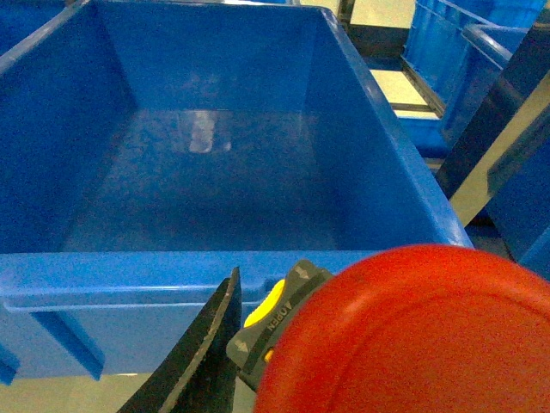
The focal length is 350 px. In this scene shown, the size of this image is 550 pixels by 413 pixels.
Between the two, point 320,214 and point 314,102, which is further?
point 314,102

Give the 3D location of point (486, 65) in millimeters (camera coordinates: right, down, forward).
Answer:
(273, -205, 471)

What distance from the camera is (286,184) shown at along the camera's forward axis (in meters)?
0.48

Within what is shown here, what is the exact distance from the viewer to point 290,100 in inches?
23.73

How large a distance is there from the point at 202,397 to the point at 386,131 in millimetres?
251

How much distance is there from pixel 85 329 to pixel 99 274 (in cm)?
6.4

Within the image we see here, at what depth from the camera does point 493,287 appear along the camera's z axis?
2.44 inches

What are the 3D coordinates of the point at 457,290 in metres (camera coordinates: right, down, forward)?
(0.031, 0.013, 0.062)

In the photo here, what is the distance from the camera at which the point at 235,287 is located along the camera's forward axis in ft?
0.28

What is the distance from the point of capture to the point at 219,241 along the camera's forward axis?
406mm

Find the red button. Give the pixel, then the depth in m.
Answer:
[404, 336], 0.059 m

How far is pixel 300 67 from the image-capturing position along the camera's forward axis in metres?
0.56

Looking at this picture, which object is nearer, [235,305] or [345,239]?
[235,305]

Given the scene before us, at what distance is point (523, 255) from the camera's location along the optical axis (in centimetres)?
39.2

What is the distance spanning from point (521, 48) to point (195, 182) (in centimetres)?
37.6

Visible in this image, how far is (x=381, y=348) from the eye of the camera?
0.06 meters

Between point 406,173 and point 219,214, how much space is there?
25.9 centimetres

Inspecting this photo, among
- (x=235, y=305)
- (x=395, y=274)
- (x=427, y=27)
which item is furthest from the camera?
(x=427, y=27)
